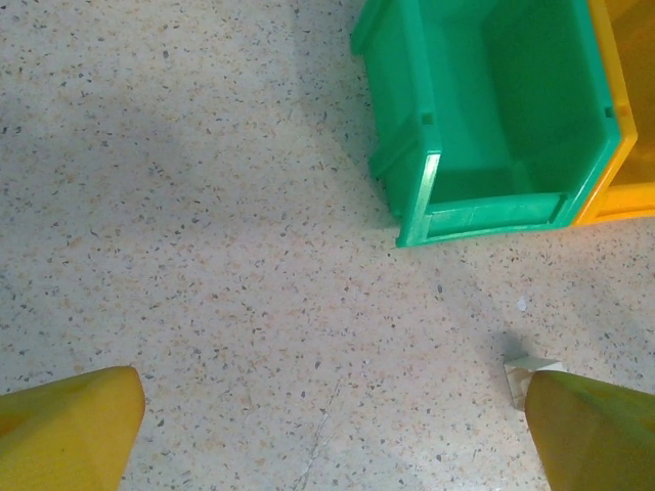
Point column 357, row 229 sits 26.0 cm from the camera.
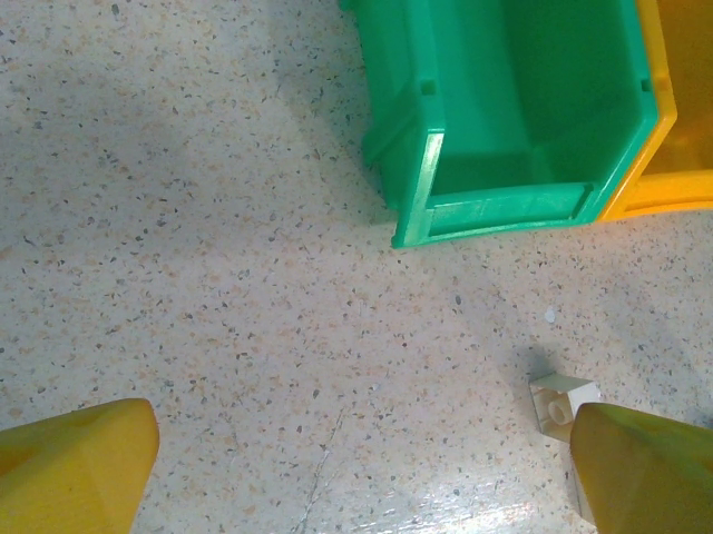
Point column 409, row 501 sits 22.7 cm from the camera.
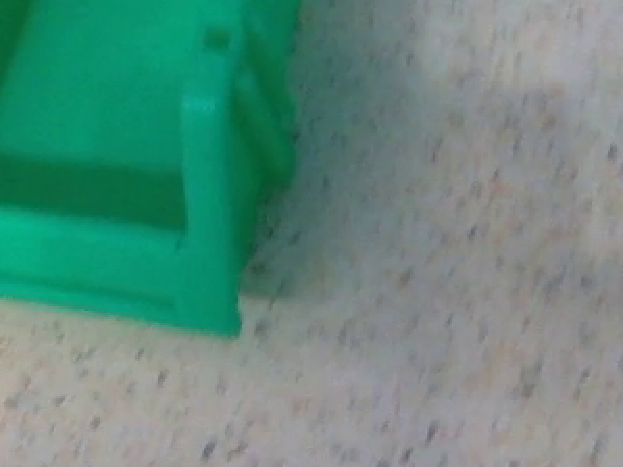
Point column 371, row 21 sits 26.6 cm from the camera.
